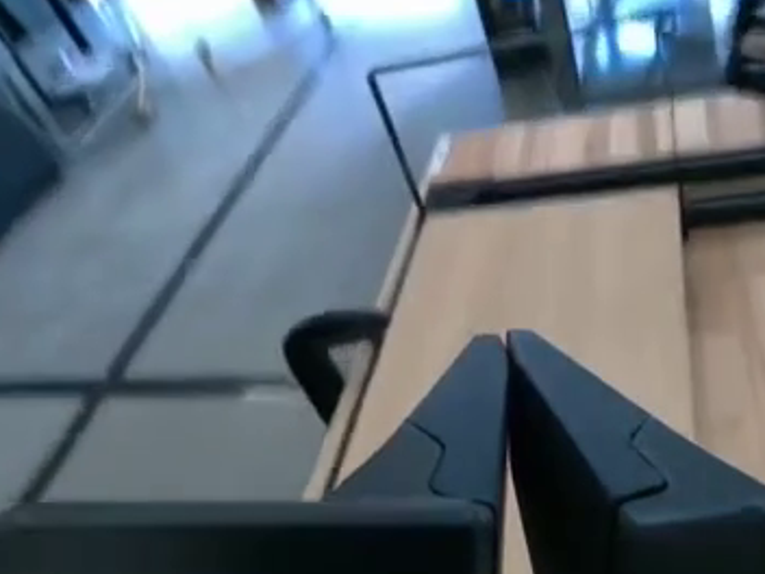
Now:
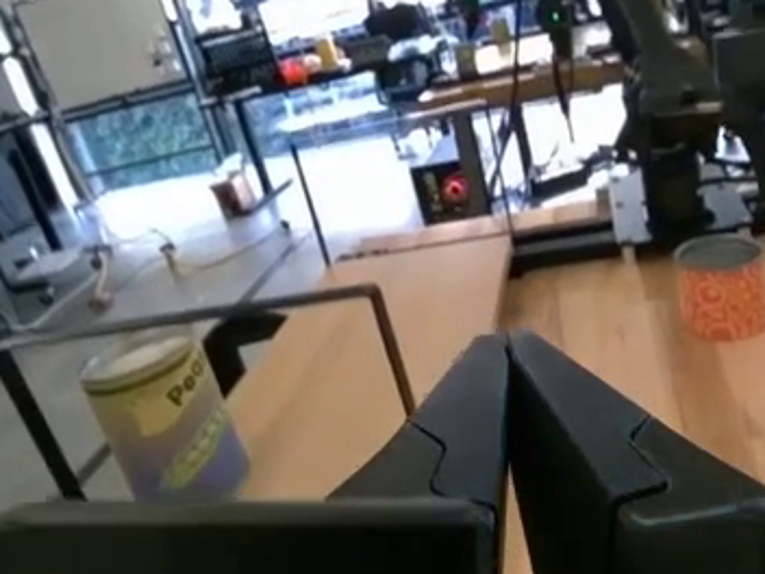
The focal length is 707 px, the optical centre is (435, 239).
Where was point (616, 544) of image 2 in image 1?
on the gripper
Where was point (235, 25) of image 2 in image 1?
out of view
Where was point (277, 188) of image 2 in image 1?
out of view
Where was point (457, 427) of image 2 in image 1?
on the gripper
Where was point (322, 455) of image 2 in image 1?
out of view
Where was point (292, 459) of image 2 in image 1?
out of view
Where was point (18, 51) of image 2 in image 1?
out of view
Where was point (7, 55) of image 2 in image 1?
out of view
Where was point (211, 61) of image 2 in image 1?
out of view
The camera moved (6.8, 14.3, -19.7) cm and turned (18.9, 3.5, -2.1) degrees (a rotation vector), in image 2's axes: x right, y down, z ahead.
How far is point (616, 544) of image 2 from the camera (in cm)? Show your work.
Same point in image 1: it moves with the camera, so can't triangulate
Estimated depth ≈ 5.9 cm
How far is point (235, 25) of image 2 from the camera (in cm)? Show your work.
Same point in image 1: out of view, so can't triangulate
Estimated depth ≈ 410.7 cm
